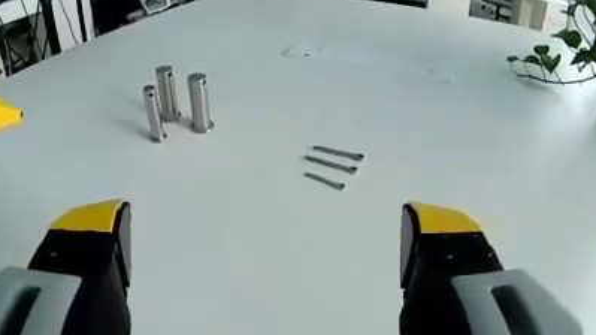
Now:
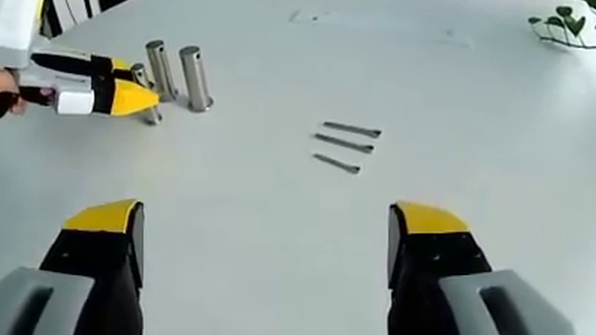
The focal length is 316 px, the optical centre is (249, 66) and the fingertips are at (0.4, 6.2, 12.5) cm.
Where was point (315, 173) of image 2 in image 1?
[304, 190]
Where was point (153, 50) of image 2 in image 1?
[162, 74]
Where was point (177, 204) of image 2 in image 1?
[174, 215]
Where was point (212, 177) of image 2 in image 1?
[212, 189]
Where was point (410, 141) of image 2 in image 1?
[390, 164]
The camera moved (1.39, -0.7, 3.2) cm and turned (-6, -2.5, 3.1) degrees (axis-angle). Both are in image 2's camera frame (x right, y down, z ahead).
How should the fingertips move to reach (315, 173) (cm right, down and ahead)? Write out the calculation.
Same point in image 1: (304, 190)
Lens distortion: too large to triangulate
Depth by eye ≈ 23.2 cm
Right of the camera ≈ 5.1 cm
Down from the camera ≈ 8.3 cm
From the fingertips = (right, down, depth) − fingertips = (5.1, 8.3, 23.2) − (0.4, 6.2, 12.5) = (4.7, 2.1, 10.7) cm
If I closed now, would that point be between the fingertips? no
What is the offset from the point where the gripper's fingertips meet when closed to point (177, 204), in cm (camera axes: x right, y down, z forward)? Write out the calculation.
Same point in image 1: (174, 215)
Lens distortion: too large to triangulate
Depth by eye ≈ 21.5 cm
Right of the camera ≈ -5.4 cm
Down from the camera ≈ 10.2 cm
From the fingertips = (right, down, depth) − fingertips = (-5.4, 10.2, 21.5) − (0.4, 6.2, 12.5) = (-5.8, 4.0, 9.0) cm
If I closed now, would that point be between the fingertips? no
